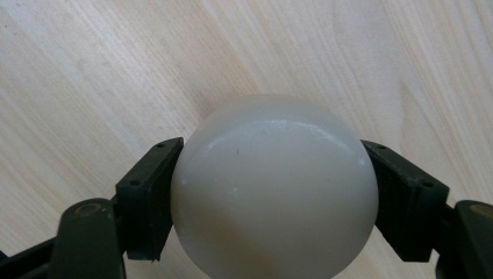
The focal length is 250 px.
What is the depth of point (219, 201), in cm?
7.4
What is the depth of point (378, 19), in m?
0.133
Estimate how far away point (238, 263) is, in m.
0.079
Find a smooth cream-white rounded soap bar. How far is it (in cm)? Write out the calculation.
Pixel: (274, 193)
Edge pixels: (172, 187), (376, 187)
Size in the image = 376 - 172 = 204 px
Real size ≈ 6.1 cm
Distance from the camera = focal length · real size / size in the image = 250 · 6.1 / 204 = 7.5 cm
